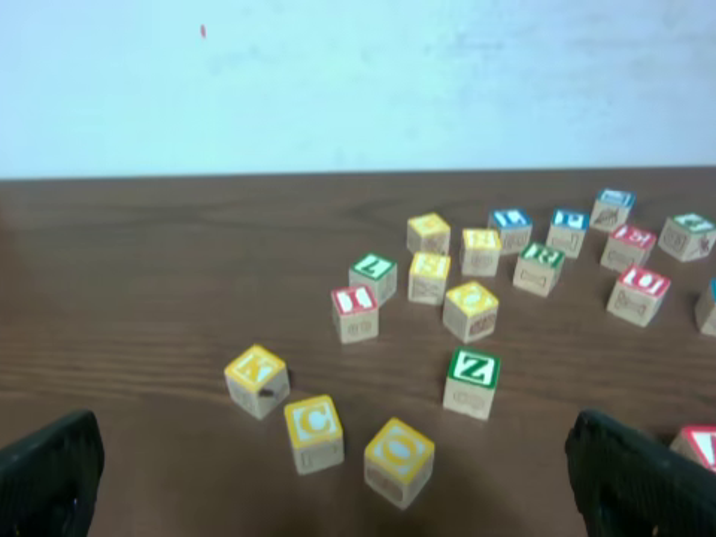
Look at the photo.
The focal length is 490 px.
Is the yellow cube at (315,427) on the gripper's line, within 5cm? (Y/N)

N

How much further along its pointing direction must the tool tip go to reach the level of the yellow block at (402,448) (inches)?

5.0in

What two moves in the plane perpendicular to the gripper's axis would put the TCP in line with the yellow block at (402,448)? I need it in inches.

right by 1.6in, then down by 5.3in

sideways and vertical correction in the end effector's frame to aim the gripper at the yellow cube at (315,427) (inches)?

left by 0.3in, then down by 5.3in

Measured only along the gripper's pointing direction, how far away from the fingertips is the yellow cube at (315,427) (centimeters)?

14.1cm

